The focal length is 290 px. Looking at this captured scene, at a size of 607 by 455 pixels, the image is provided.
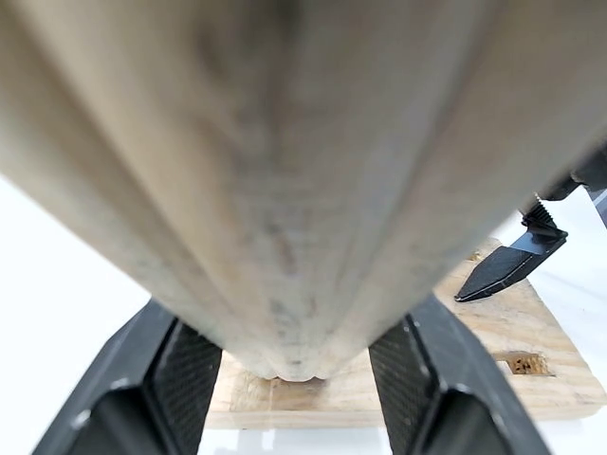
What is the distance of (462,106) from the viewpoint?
3.0 cm

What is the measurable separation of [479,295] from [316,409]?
0.151m

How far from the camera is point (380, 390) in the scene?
7.5 cm

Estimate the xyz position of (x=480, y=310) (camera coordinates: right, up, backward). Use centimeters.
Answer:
(12.5, -4.8, -20.2)

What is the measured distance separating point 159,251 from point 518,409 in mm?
67

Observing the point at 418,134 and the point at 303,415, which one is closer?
the point at 418,134

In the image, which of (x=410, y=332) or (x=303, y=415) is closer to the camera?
(x=410, y=332)

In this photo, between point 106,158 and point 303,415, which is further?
point 303,415

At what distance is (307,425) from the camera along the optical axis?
0.124m

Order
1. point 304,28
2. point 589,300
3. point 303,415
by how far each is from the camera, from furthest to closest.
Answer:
point 589,300 > point 303,415 > point 304,28

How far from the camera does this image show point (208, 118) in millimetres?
30

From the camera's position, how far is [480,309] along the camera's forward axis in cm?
20.2

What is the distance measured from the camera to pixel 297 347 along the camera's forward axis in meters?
0.072

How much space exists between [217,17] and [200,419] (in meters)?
0.080

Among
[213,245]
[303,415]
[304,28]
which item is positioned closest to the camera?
[304,28]

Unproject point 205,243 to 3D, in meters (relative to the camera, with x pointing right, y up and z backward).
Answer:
(-0.015, 0.000, -0.044)

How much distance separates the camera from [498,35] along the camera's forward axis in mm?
24

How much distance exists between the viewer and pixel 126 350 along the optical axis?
0.190 feet

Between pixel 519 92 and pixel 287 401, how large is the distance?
0.401ft

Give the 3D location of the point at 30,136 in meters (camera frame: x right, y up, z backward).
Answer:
(-0.031, 0.012, -0.032)

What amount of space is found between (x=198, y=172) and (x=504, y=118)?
35 mm

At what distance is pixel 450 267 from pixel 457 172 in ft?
0.075

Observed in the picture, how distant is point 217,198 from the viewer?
0.122 feet
